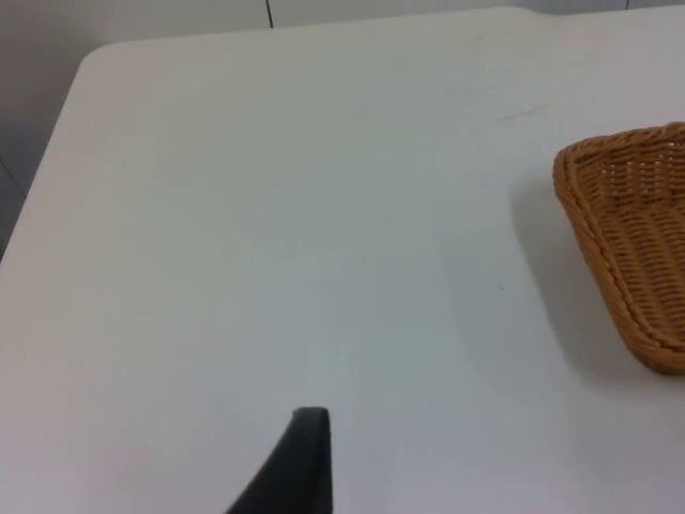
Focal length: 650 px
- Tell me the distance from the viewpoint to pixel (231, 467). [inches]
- 16.2 in
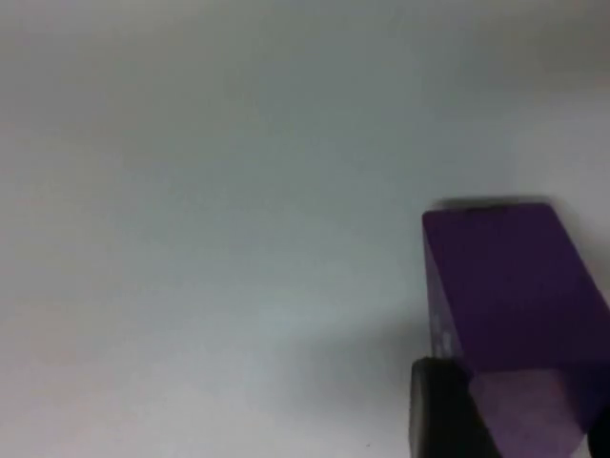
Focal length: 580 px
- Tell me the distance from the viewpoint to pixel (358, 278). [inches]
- 5.7 in
